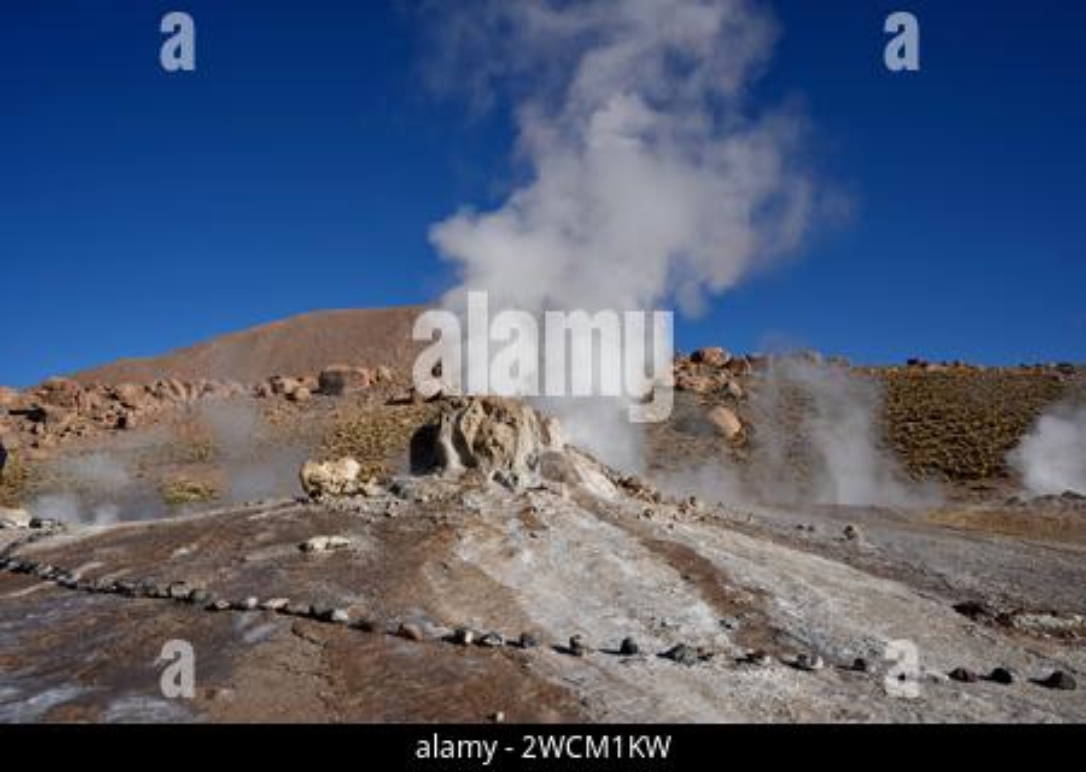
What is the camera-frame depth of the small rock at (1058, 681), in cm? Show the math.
Edges: (1034, 680), (1076, 680)
True size across the view ≈ 32.0 cm
Size in the image = 1076 - 1034 = 42 px
Focal length ≈ 1130 px
Depth = focal length · true size / size in the image = 1130 · 32.0 / 42 = 861.0 cm
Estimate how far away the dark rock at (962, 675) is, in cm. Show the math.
Edges: (947, 672), (978, 679)
True size across the view ≈ 23.8 cm
Size in the image = √((978 - 947)² + (679 - 672)²) = 32 px
Depth = focal length · true size / size in the image = 1130 · 23.8 / 32 = 840.4 cm
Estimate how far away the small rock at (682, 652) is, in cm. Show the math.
Edges: (660, 653), (698, 661)
True size across the view ≈ 29.5 cm
Size in the image = √((698 - 660)² + (661 - 653)²) = 39 px
Depth = focal length · true size / size in the image = 1130 · 29.5 / 39 = 854.7 cm
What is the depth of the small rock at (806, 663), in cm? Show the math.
Edges: (792, 661), (824, 663)
True size across the view ≈ 24.8 cm
Size in the image = √((824 - 792)² + (663 - 661)²) = 32 px
Depth = focal length · true size / size in the image = 1130 · 24.8 / 32 = 875.8 cm
